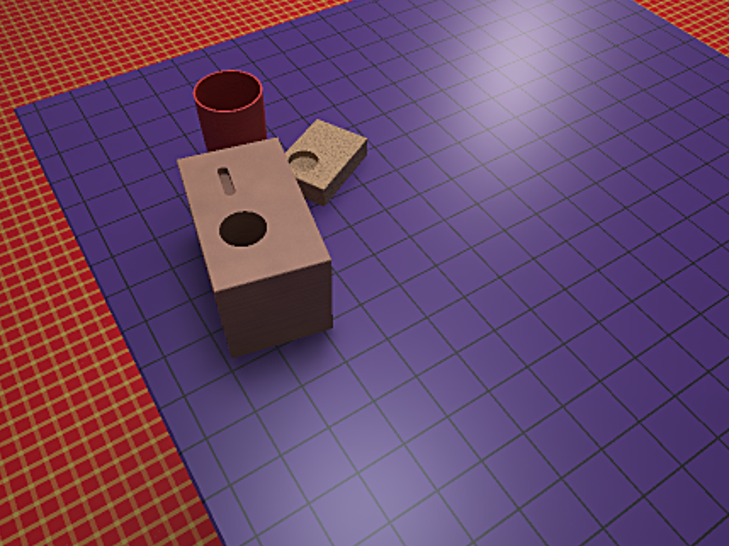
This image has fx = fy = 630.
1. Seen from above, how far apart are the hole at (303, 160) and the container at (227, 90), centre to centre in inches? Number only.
2.2
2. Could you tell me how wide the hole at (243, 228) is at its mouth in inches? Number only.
1.1
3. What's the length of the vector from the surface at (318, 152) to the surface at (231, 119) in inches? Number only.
3.0
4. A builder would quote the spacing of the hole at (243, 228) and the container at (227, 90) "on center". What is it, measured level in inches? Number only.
5.4
